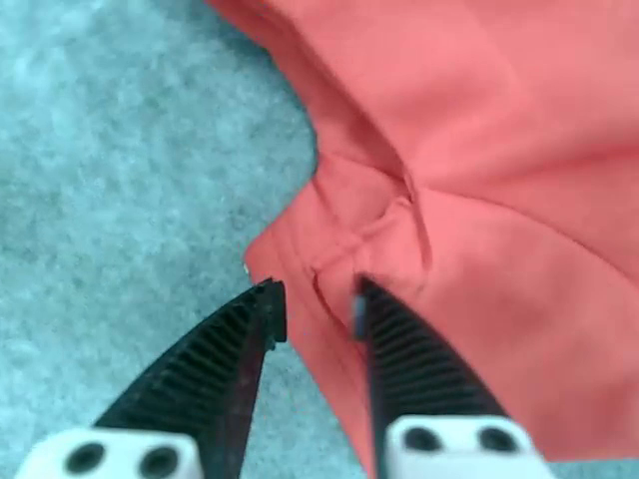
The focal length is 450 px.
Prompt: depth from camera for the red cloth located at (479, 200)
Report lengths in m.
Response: The camera is 0.126 m from the red cloth located at (479, 200).

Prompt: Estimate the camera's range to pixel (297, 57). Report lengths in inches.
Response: Looks like 4.5 in.

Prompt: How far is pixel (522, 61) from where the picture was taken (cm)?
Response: 11.2 cm, roughly.

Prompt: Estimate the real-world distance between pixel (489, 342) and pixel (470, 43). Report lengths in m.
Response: ~0.089 m

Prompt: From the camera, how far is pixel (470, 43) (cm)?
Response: Pixel (470, 43) sits about 10.8 cm away.

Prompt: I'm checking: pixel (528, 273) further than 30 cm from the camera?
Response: Nope.

